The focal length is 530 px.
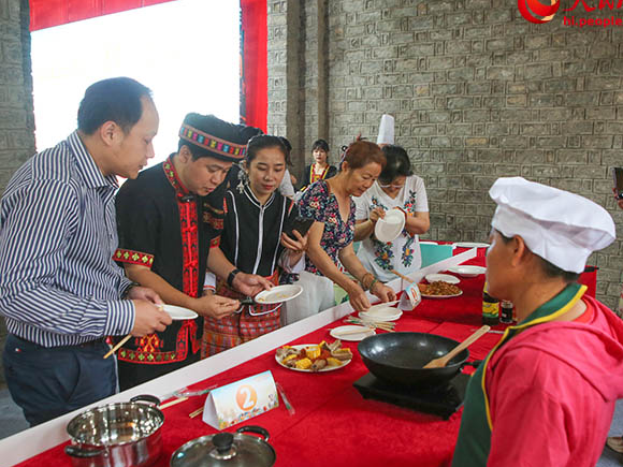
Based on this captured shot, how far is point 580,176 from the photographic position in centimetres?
517

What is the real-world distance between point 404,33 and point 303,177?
77.5 inches

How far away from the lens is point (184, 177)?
192cm

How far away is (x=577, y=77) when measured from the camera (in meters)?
5.09

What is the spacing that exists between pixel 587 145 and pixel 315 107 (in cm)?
295

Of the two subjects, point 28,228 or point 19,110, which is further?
point 19,110

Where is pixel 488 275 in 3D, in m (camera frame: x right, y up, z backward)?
(0.36, -0.08, -1.07)

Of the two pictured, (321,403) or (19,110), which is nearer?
(321,403)

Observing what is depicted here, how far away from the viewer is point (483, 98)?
5.53 m

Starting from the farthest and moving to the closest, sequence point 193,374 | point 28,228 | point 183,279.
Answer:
1. point 183,279
2. point 193,374
3. point 28,228

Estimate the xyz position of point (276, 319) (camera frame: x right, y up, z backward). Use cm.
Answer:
(-16, -38, -235)

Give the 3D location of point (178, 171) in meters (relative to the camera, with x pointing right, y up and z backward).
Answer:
(-0.48, 0.23, -1.93)

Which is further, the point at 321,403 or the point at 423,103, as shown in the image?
the point at 423,103

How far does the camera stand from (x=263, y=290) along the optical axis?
223 centimetres

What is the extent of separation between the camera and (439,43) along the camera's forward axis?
5672mm

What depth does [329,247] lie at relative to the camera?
273cm

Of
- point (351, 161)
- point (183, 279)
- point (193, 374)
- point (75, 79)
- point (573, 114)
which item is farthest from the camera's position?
point (75, 79)

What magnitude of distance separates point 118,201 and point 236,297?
2.24 ft

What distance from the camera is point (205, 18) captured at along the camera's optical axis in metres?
6.52

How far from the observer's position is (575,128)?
5153 mm

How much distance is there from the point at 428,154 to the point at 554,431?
17.3 feet

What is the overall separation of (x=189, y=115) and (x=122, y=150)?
42cm

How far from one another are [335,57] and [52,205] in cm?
544
